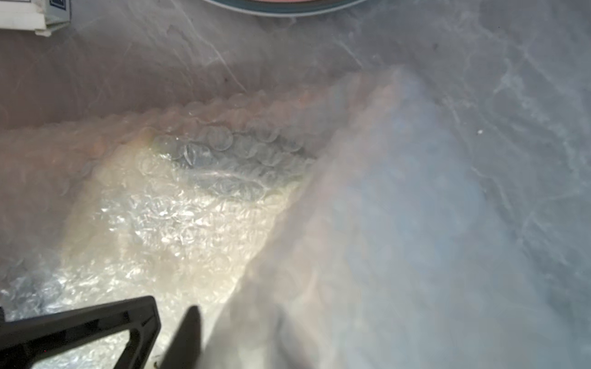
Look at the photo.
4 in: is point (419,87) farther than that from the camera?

Yes

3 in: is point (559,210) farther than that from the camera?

Yes

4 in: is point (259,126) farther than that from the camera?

Yes

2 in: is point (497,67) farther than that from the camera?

Yes

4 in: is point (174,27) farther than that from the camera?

Yes

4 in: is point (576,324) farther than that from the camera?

Yes

